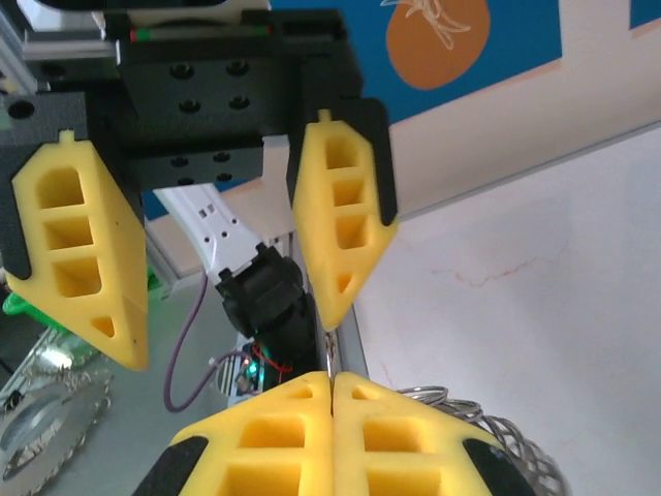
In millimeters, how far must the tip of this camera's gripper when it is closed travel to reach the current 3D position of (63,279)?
75

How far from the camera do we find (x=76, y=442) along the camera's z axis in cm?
50.6

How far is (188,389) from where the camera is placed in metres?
0.526

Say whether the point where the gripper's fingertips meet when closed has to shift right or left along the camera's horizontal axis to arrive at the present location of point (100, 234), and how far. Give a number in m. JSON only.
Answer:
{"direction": "left", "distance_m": 0.060}

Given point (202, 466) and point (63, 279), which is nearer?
point (202, 466)

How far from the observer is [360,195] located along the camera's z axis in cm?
12.7

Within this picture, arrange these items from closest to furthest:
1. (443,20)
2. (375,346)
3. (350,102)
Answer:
(350,102) < (375,346) < (443,20)

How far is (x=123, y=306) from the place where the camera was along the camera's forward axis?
0.105 m

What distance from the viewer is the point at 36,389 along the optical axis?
64.6 centimetres

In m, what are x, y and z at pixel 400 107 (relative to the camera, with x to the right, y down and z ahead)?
(0.119, -0.233, 0.673)

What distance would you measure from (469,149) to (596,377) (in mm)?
478

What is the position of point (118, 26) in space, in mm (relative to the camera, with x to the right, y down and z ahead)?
(-61, -64, 117)

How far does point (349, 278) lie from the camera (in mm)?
123

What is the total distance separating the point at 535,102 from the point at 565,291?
1.334 feet

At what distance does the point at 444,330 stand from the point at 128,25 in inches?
16.33

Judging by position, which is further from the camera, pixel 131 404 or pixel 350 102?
pixel 131 404

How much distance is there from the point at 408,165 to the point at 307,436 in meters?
0.706

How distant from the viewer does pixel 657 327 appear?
0.366 metres

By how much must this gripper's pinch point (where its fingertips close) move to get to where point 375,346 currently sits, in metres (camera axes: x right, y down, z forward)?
(0.053, 0.081, 0.376)

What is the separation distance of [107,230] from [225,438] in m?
0.069

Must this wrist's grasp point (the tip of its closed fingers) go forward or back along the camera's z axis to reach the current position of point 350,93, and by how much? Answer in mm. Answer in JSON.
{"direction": "forward", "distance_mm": 33}

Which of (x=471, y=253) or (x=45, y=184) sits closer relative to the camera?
(x=45, y=184)

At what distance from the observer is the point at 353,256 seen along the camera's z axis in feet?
0.400

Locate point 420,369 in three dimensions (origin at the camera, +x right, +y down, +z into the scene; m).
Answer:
(0.096, 0.126, 0.422)

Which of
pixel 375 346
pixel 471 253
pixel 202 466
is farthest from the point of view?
pixel 471 253

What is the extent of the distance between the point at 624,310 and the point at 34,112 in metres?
0.474

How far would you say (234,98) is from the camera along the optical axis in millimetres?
136
